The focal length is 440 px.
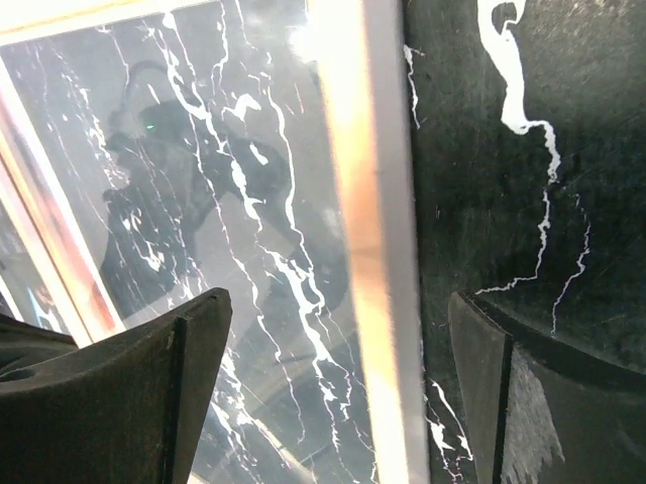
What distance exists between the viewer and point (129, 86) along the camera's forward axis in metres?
0.229

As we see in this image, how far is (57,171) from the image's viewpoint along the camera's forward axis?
326 mm

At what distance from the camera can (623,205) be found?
0.112m

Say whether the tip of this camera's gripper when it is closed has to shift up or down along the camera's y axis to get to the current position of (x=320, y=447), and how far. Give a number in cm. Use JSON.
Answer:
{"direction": "down", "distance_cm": 10.7}

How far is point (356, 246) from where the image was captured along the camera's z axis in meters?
0.175

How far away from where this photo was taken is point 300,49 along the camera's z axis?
0.512ft

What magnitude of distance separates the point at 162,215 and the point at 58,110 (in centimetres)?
9.9

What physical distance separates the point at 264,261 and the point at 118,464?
0.469 ft

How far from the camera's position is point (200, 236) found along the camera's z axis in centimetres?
24.8

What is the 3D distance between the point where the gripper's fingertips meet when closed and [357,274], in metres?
0.033

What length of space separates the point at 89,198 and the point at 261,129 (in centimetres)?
18.7

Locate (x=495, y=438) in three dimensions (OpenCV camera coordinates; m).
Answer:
(0.040, 0.046, 0.098)

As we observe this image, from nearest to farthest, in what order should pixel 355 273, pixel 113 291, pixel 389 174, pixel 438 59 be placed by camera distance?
pixel 438 59 < pixel 389 174 < pixel 355 273 < pixel 113 291

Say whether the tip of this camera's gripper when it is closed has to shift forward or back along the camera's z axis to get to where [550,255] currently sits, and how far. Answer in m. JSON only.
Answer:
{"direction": "back", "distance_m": 0.019}

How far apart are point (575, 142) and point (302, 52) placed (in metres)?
0.096

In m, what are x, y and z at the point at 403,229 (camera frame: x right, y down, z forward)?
(0.030, -0.005, 0.159)

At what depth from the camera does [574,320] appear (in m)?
0.134

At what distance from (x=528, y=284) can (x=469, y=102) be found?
0.203ft

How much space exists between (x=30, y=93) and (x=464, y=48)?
0.954 feet

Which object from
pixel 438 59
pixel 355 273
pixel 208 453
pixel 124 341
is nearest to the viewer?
pixel 124 341

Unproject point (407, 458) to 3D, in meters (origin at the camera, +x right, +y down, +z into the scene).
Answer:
(0.042, 0.107, 0.211)

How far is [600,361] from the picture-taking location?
0.078 meters

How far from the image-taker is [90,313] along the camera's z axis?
401 mm

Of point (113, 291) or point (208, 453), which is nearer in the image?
point (113, 291)

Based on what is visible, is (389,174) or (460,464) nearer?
(389,174)

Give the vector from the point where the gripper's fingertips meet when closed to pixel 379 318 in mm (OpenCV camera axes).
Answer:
(19, 13, 33)
